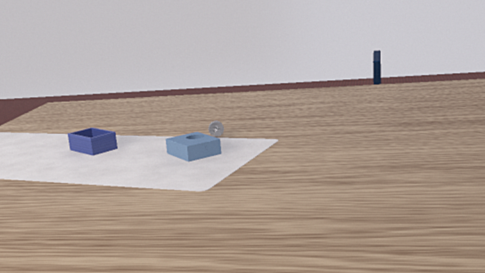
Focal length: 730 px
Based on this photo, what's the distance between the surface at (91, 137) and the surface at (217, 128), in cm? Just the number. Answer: 18.9
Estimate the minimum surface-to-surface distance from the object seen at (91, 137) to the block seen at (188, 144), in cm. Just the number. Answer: 9.7
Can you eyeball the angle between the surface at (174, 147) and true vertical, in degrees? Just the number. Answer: 1
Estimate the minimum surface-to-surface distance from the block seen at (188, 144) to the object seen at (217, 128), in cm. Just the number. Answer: 3.2
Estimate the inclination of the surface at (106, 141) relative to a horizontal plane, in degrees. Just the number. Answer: 90
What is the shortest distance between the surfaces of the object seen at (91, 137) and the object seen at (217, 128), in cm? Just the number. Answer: 14.1
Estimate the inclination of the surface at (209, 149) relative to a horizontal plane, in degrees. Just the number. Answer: 90
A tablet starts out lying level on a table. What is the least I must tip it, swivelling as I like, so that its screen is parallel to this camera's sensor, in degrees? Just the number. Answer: 77
